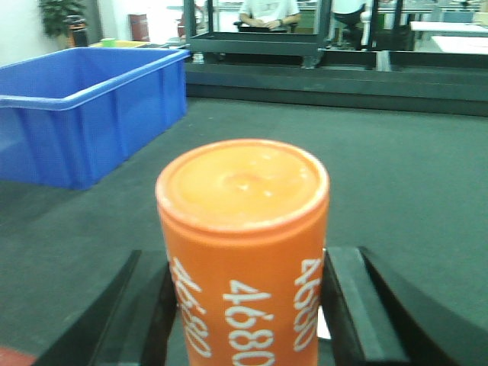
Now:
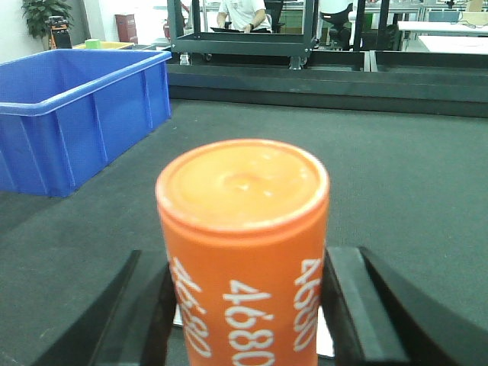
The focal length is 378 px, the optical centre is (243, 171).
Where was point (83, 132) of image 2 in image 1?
[104, 127]
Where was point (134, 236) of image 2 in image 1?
[153, 227]
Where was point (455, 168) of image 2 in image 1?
[468, 167]
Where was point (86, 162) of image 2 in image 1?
[106, 157]
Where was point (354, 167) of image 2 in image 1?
[367, 164]
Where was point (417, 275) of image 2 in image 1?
[429, 268]
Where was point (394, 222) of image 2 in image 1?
[407, 217]
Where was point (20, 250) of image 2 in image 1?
[45, 238]
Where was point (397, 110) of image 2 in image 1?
[410, 109]
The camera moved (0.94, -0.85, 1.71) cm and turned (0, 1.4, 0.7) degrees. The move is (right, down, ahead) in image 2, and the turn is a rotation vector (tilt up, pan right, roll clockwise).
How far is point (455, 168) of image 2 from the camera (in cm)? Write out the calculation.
Match in image 1: (468, 167)
Lens distortion: small
Without the rotation = (468, 167) rotated by (0, -1.4, -0.7) degrees = (456, 164)
Shift in y = 164 - 168 = -4 px, too small to triangulate
Estimated depth: about 71.8 cm
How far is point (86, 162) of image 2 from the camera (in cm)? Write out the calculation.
Match in image 1: (106, 157)
Lens distortion: small
Without the rotation = (106, 157) rotated by (0, -1.4, -0.7) degrees = (95, 159)
Shift in x = 95 - 86 = 9 px, too small to triangulate
Estimated depth: about 70.3 cm
